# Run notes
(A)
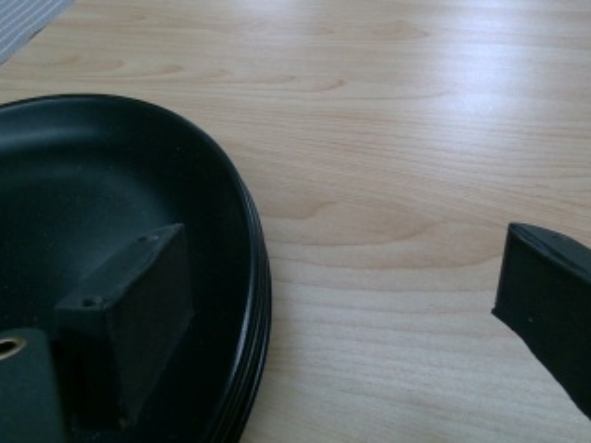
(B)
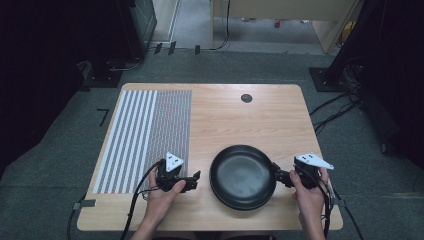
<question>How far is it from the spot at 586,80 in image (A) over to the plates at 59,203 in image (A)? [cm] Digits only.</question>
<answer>30</answer>
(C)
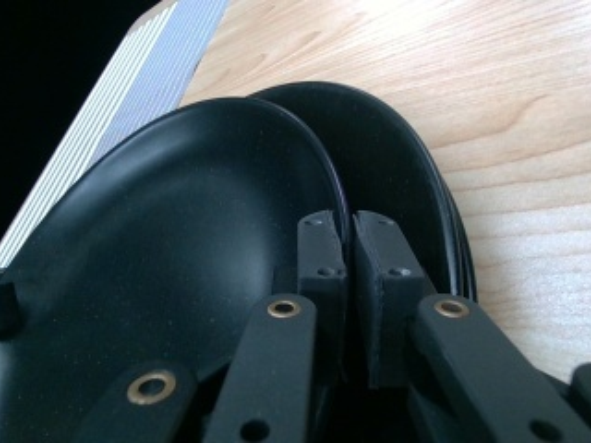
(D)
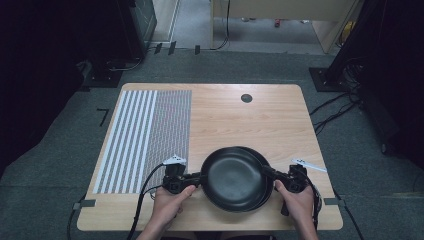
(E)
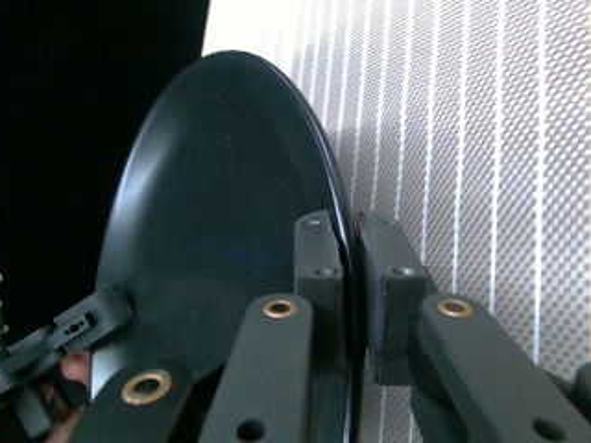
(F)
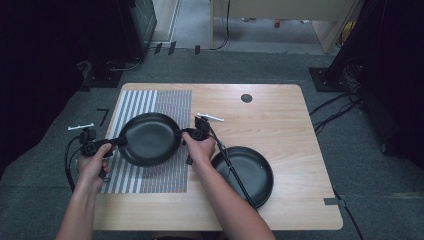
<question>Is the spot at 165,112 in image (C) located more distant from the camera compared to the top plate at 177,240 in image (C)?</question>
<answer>yes</answer>
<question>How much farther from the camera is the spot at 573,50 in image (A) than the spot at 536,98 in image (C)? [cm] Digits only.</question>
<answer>10</answer>
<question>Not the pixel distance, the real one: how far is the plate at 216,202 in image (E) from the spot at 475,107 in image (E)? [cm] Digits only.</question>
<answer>12</answer>
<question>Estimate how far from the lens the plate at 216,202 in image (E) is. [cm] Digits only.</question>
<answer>19</answer>
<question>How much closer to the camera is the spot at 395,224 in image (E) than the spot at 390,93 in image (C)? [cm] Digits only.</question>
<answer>10</answer>
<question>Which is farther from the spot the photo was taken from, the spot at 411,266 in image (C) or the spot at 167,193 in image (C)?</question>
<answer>spot at 167,193 in image (C)</answer>
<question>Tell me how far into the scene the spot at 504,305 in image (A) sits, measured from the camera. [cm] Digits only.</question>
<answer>9</answer>
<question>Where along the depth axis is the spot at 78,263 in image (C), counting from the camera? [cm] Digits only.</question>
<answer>22</answer>
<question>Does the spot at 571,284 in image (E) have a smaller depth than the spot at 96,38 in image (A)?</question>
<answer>yes</answer>
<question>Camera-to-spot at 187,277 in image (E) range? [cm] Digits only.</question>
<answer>20</answer>
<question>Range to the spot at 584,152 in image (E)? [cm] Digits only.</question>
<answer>10</answer>
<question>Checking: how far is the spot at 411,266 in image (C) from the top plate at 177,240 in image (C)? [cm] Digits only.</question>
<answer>14</answer>
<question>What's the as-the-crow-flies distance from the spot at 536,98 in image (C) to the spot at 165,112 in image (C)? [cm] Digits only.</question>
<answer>32</answer>
